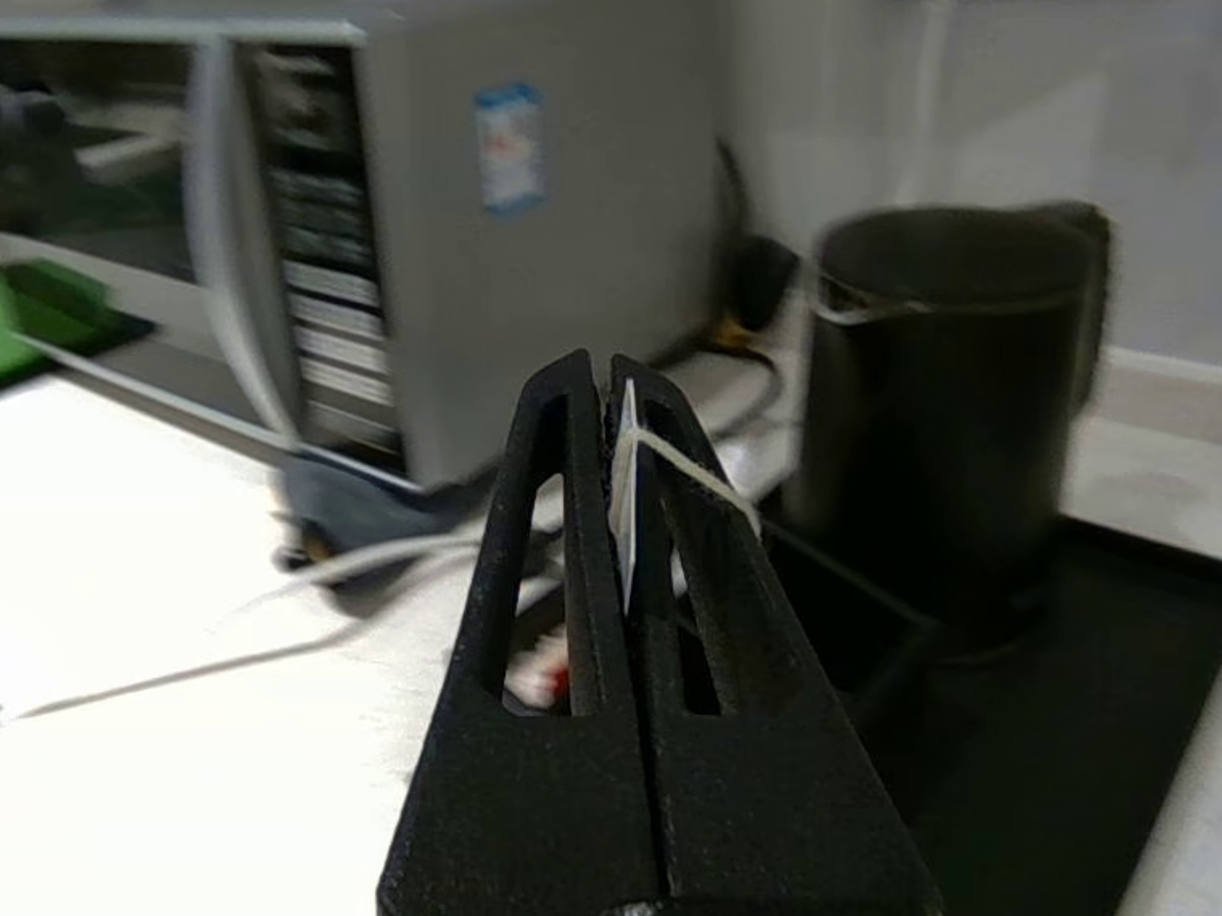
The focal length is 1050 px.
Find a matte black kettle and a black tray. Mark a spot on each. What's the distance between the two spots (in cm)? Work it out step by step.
Matte black kettle: pixel (963, 290), depth ≈ 41.6 cm
Black tray: pixel (1027, 744), depth ≈ 43.6 cm
Offset in the image plane ≈ 19.0 cm
Depth offset = 43.6 − 41.6 = 2.0 cm
Straight-line distance = √(offset in the image plane² + depth offset²) = √(19.0² + 2.0²) = 19.1 cm
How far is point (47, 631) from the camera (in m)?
0.570
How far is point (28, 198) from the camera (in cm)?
76.3
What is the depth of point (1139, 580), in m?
0.523
